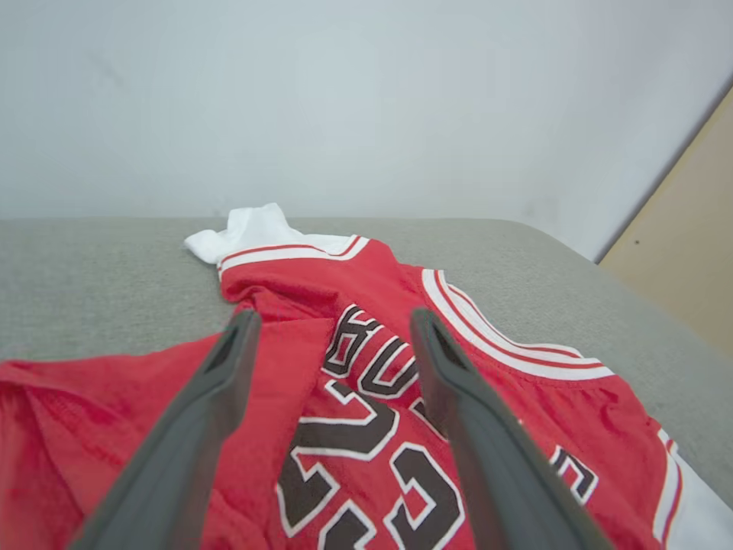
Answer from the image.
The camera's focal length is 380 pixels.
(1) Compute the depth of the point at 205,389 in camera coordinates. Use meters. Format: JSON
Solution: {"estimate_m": 0.071}
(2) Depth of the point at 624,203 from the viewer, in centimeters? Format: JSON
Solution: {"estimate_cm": 122.0}
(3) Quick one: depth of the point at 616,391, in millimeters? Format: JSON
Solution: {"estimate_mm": 256}
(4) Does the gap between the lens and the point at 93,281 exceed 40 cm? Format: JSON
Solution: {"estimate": false}
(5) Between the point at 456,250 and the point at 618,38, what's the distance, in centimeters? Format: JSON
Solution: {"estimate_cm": 65.2}
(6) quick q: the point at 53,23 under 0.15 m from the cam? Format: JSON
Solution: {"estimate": false}
